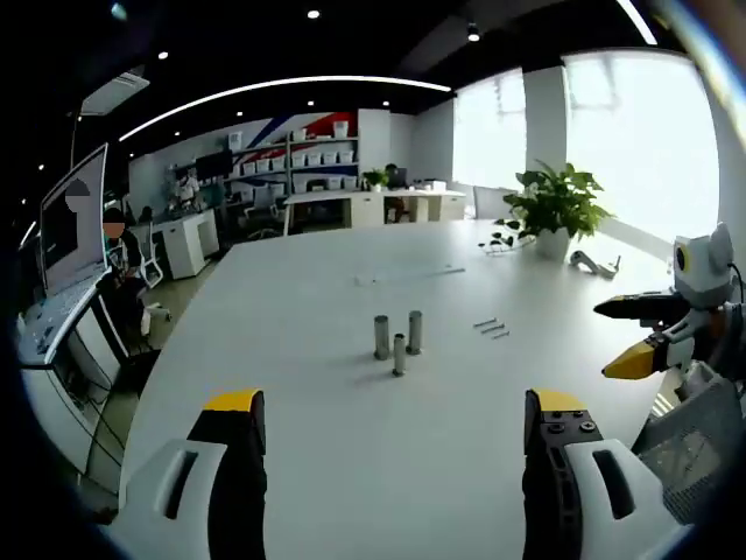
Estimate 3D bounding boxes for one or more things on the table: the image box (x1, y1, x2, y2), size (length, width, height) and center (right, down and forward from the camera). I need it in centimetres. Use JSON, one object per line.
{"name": "metal cylinder", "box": [393, 334, 406, 377], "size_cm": [1.3, 0.8, 5.9], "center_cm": [3.3, 9.9, 30.3]}

